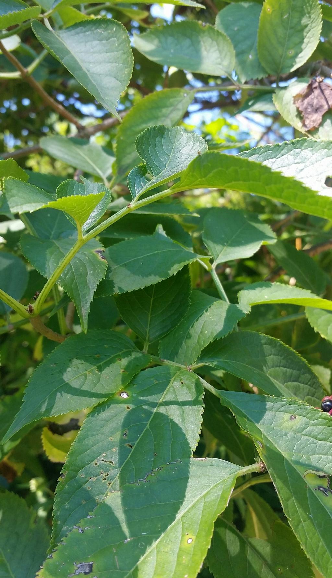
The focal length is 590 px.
Operator: Depth estimate for the green leaflet at pixel x=129, y=441, please. Give it in centimetres. A rough figure will do. Digits only.
Robot: 31
Operator: Depth estimate for the green stem at pixel x=89, y=237, please. Give it in centimetres. A rough figure will do. Digits only.
Robot: 32
Operator: Depth estimate for the surface at x=232, y=222, please. Give it in centimetres. A rough figure will do. Digits only.
Robot: 47
Operator: Depth estimate for the surface at x=115, y=83, please. Give it in centimetres. A rough figure will do. Digits only.
Robot: 37
Operator: Depth estimate for the surface at x=297, y=197, please. Give it in centimetres. A rough figure will do. Digits only.
Robot: 28
Operator: Depth estimate for the surface at x=136, y=267, please. Give it in centimetres. A rough figure will do. Digits only.
Robot: 37
